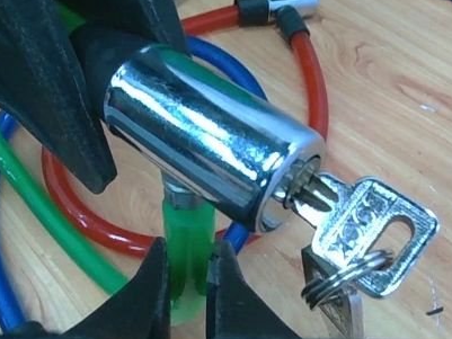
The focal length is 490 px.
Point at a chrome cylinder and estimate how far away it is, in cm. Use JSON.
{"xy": [215, 136], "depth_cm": 8.3}
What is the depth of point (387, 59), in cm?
35.2
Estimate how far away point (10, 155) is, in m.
0.277
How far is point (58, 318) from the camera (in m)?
0.243
